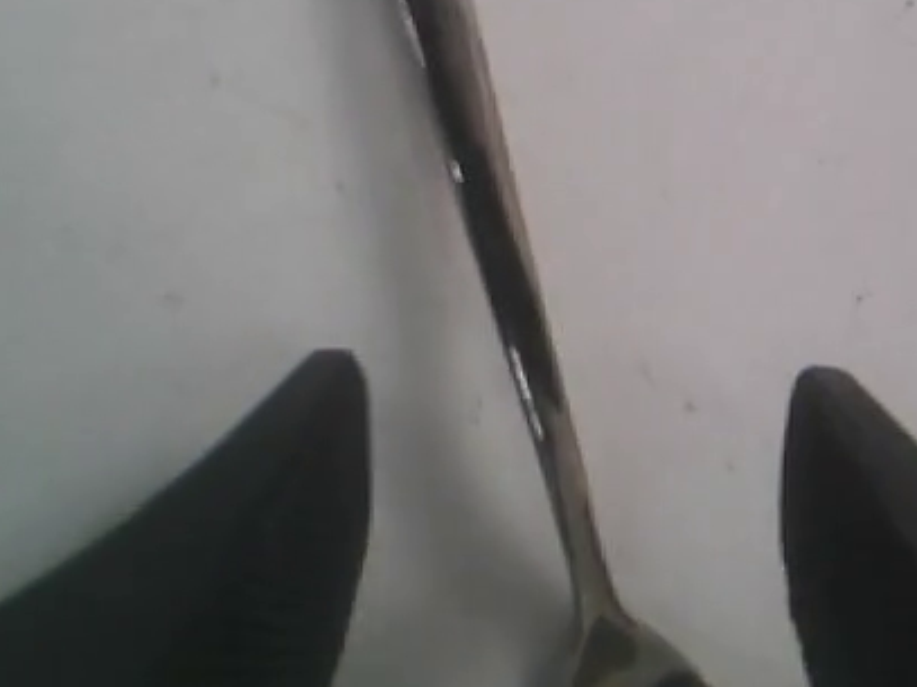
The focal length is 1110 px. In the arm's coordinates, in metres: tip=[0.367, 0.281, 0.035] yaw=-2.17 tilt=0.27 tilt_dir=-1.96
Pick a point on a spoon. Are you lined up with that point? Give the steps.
Spoon: at (481, 197)
Going straight down, the gripper lands at: (536, 384)
Gap right in the picture ≈ -0.007 m
Gap up in the picture ≈ 0.026 m
Picture right, in the arm's axes = (cos(yaw), sin(yaw)) = (cos(-2.17), sin(-2.17)) = (-0.564, -0.826)
Picture up, in the arm's axes = (-sin(yaw), cos(yaw)) = (0.826, -0.564)
Move = gap right × picture right + gap up × picture up = -0.007 × (-0.564, -0.826) + 0.026 × (0.826, -0.564) = (0.025, -0.009) m
Goal = tip + move = (0.367, 0.281) + (0.025, -0.009) = (0.392, 0.272) m
Length of the move = √(0.025² + (-0.009)²) = 0.027 m
Lined up (within 0.02 m)? 0.027 ≥ 0.02, so no
